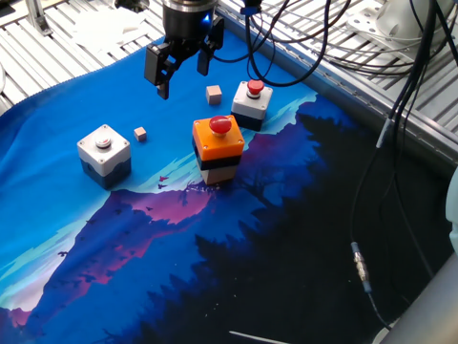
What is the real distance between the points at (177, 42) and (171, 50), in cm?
1.5
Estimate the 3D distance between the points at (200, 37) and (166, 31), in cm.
5.8
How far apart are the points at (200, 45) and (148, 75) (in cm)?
9.3
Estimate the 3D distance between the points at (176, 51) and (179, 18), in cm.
5.9
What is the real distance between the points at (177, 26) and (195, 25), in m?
0.024
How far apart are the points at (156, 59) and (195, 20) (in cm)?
7.7
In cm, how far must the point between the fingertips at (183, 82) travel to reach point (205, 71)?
4.4
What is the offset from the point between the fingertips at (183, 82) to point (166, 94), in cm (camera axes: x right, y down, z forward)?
-2.9, 2.5, -3.1
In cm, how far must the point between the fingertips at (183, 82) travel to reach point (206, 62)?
5.0
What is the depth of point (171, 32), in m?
0.635
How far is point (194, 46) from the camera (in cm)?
68.2
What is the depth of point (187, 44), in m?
0.657
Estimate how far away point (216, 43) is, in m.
0.724
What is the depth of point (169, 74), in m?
0.682
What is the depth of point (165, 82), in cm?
69.4
